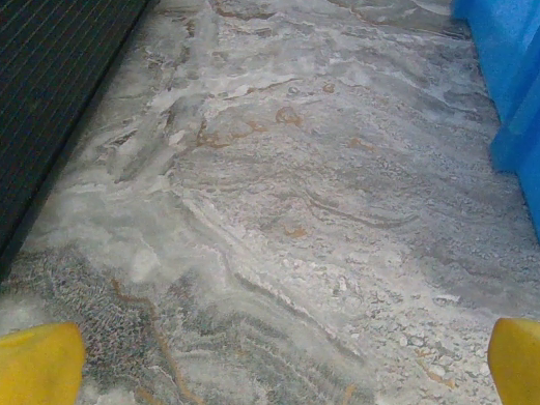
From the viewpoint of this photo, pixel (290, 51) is 26.0 cm away.
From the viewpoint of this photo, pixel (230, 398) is 14.1 cm away.
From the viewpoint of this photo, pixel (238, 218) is 18.5 cm away.
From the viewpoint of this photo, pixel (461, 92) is 23.0 cm away.
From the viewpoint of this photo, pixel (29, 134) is 16.6 cm away.
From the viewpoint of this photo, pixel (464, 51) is 25.3 cm away.
